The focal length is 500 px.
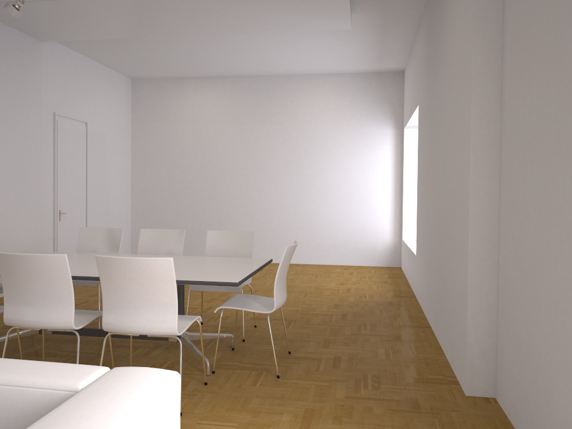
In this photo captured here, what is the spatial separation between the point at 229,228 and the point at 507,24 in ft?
22.9

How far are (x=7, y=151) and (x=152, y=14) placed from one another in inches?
97.3

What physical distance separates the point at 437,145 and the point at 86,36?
4.69m

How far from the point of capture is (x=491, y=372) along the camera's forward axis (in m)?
3.18

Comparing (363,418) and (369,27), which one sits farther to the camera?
(369,27)

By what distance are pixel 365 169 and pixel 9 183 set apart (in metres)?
5.64

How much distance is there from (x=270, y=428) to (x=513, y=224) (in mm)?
1794

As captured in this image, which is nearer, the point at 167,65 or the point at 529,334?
the point at 529,334

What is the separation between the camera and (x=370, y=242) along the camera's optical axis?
354 inches

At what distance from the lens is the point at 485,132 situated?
3163mm

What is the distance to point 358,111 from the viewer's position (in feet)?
29.5

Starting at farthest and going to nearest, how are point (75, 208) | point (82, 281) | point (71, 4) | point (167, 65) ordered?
point (167, 65), point (75, 208), point (71, 4), point (82, 281)

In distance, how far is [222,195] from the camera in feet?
30.9

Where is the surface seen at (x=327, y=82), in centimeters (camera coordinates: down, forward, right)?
(-222, 905, 76)

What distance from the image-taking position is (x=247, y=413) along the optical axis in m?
2.92

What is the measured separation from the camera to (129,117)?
961cm

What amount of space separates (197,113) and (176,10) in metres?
3.98

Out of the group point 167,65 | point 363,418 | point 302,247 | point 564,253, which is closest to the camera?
point 564,253

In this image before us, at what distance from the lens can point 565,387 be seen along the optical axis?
6.86 feet

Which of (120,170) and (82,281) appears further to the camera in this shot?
(120,170)

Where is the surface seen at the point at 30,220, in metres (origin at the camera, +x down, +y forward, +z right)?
(0.21, 6.54, -3.37)

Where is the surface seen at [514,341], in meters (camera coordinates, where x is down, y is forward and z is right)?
(0.77, 2.80, 1.29)

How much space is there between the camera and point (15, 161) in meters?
6.25
